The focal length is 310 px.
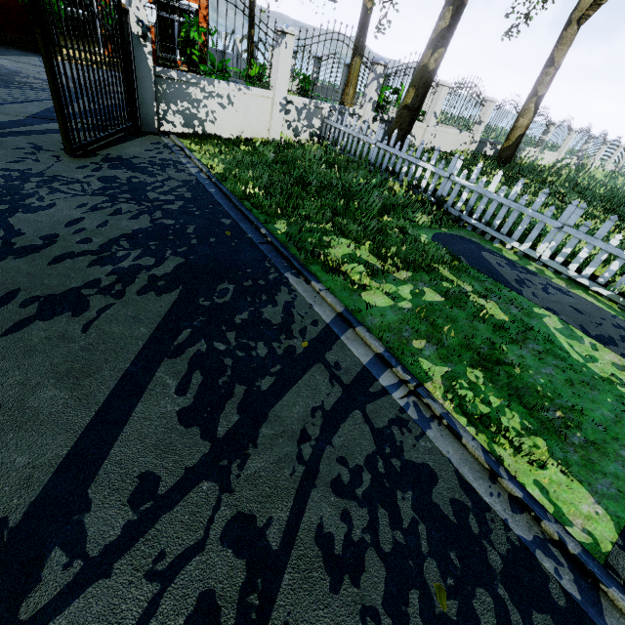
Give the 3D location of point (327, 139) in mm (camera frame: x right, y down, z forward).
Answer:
(486, -5569, 10039)

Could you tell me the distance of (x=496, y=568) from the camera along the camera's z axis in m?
1.82

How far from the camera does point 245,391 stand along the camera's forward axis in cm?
237

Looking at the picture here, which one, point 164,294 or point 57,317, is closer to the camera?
point 57,317

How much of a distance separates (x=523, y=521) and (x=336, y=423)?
1379 millimetres

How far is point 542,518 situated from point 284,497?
1.72 meters

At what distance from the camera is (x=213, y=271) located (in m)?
3.48

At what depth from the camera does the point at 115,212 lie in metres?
4.03

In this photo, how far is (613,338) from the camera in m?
4.07

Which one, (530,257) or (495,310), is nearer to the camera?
(495,310)

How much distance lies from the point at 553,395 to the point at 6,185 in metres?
6.72

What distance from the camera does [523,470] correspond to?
7.80ft

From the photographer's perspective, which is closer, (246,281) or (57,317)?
(57,317)

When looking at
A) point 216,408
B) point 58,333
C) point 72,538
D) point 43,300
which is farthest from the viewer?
point 43,300

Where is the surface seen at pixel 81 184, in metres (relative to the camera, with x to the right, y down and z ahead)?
(-3.28, -1.82, 4.43)

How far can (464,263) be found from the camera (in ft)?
16.7

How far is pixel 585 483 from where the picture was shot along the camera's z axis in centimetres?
238

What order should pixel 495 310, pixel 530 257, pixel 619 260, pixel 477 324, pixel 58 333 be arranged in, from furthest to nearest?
pixel 530 257
pixel 619 260
pixel 495 310
pixel 477 324
pixel 58 333

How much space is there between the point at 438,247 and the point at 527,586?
4.57 m

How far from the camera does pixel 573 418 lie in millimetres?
2748

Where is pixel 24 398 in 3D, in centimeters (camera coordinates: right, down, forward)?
(-181, 54, 196)

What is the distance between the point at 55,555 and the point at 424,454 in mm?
2194

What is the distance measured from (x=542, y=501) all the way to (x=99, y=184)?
619 cm
